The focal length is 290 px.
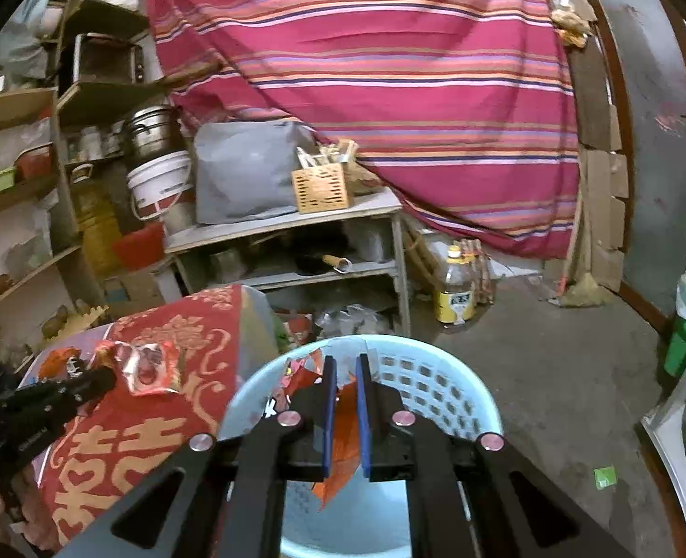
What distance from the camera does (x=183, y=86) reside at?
0.961 metres

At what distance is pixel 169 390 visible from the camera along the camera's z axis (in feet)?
0.990

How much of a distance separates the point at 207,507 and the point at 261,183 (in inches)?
34.65

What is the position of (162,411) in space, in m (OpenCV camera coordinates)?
(-0.222, 0.160, 0.274)

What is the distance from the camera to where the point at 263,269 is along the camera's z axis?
1.022 metres

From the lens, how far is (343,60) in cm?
87.0

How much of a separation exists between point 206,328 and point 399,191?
899mm

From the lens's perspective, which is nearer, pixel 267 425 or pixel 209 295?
pixel 267 425

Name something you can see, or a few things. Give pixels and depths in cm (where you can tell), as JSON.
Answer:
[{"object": "blue basket", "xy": [437, 383], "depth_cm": 28.4}, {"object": "orange wrapper", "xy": [343, 439]}]

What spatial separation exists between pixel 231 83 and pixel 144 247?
0.742 metres

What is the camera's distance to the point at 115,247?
2.595 feet

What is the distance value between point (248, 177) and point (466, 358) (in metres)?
0.951

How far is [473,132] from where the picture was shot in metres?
0.939

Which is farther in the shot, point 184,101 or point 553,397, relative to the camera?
point 184,101

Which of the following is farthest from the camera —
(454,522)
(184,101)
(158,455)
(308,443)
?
(184,101)

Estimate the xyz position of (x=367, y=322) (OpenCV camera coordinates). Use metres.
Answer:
(0.086, 0.153, 1.004)

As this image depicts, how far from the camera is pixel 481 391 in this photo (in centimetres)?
22.1

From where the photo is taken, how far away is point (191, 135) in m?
1.048
